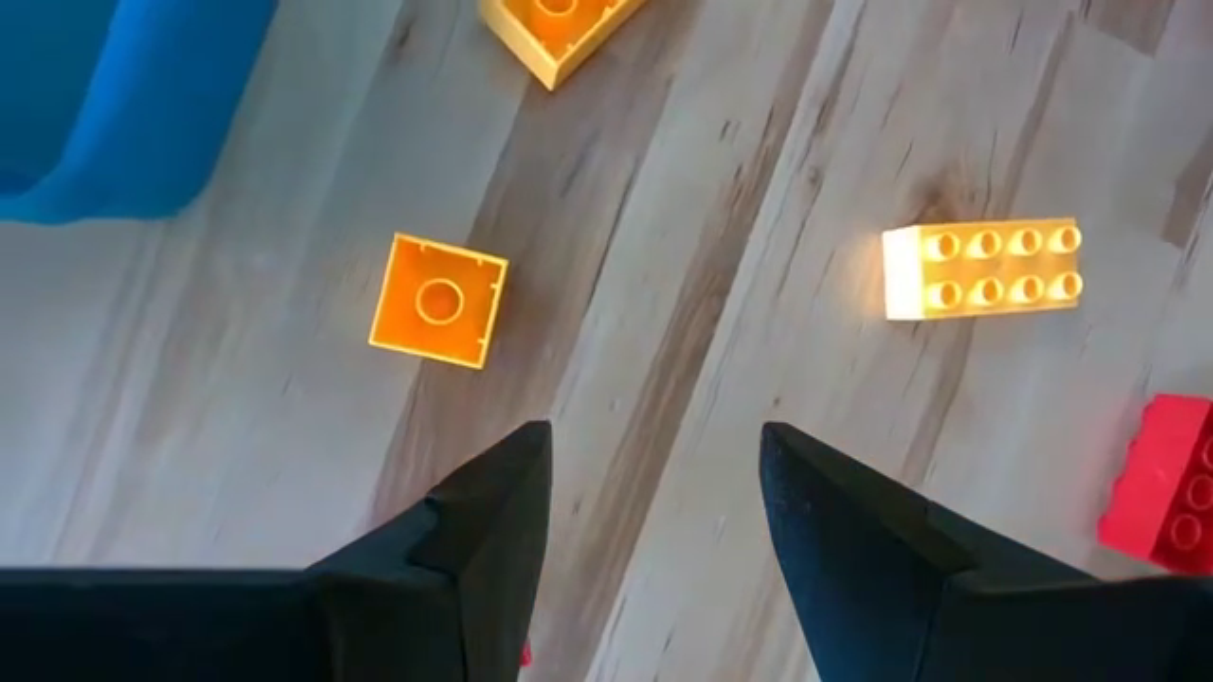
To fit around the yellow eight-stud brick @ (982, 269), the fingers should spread 3.2 centimeters.
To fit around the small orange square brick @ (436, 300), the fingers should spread 3.2 centimeters.
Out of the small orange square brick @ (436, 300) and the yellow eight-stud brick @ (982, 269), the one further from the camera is the yellow eight-stud brick.
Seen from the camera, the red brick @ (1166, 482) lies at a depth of 22.8 centimeters.
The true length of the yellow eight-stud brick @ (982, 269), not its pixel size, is 6.6 centimeters.
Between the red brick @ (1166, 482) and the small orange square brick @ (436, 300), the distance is 27.1 centimeters.
